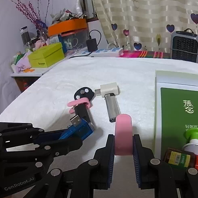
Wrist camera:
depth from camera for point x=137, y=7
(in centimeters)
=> The depth is 52.3 cm.
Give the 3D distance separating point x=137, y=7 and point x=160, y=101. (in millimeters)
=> roughly 601 mm
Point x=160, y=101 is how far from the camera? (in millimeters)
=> Maybe 228 mm.
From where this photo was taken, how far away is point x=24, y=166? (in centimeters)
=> Looks like 8.0 cm.
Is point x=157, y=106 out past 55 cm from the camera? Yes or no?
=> no
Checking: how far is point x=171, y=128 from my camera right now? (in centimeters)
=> 17.3 cm.
